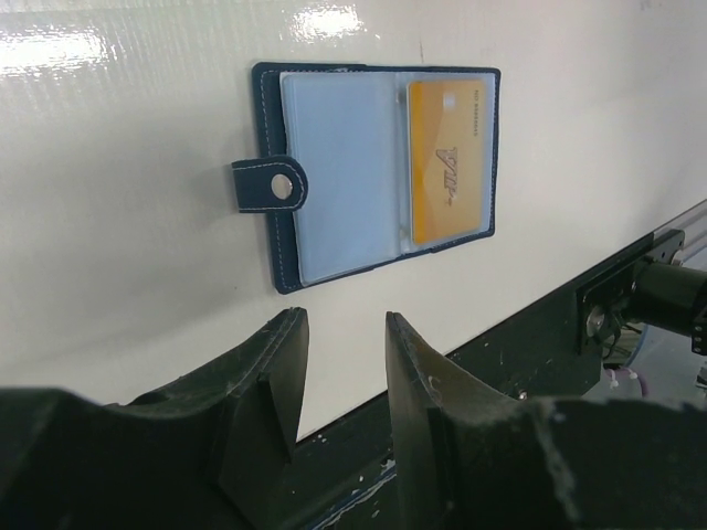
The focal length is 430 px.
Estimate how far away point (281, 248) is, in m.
0.20
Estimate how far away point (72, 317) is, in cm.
16.5
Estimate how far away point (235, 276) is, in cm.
19.8
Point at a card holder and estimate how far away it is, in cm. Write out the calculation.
Location: (355, 135)
Edge pixels: (362, 271), (368, 66)
Size in pixels = √((368 - 362)² + (271 - 66)²) = 205 px
True size ≈ 10.1 cm
Distance from the camera = focal length · true size / size in pixels = 430 · 10.1 / 205 = 21.2 cm
